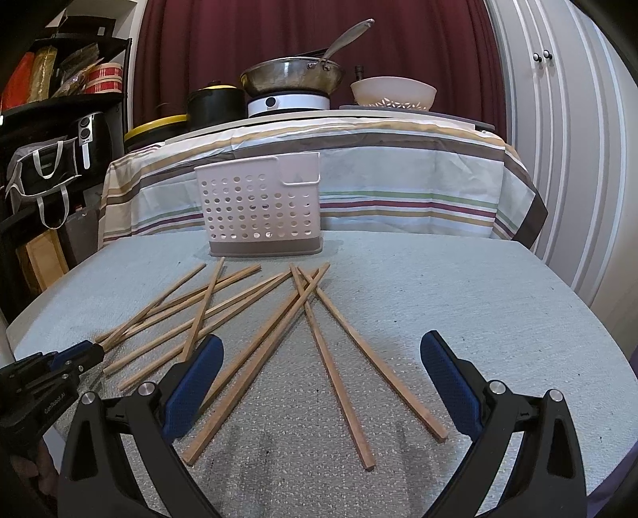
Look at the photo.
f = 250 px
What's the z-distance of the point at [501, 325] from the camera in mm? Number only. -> 193
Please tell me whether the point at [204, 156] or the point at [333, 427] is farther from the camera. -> point at [204, 156]
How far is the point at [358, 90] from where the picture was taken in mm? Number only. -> 501
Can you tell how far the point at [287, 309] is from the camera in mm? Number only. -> 241
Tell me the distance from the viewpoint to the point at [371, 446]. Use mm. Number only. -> 117
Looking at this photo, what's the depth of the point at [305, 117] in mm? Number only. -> 510
